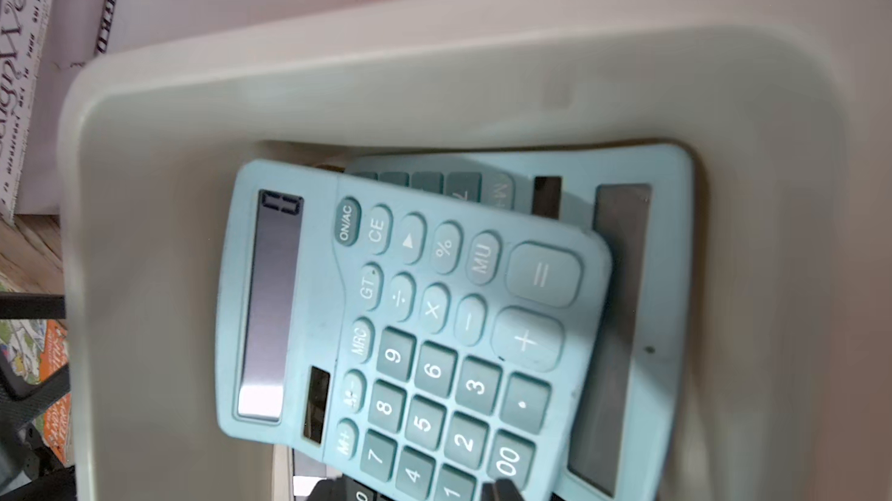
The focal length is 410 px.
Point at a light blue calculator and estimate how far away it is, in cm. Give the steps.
Position in the image: (411, 311)
Edges: (365, 484), (430, 194)
Span in the image = sqrt((430 - 365)^2 + (484 - 194)^2) = 297 px
Real span: about 11.6 cm
Distance = focal length * real span / span in the image = 410 * 11.6 / 297 = 16.0 cm
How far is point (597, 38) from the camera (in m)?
0.072
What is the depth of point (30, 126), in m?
0.326
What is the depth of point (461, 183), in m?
0.156
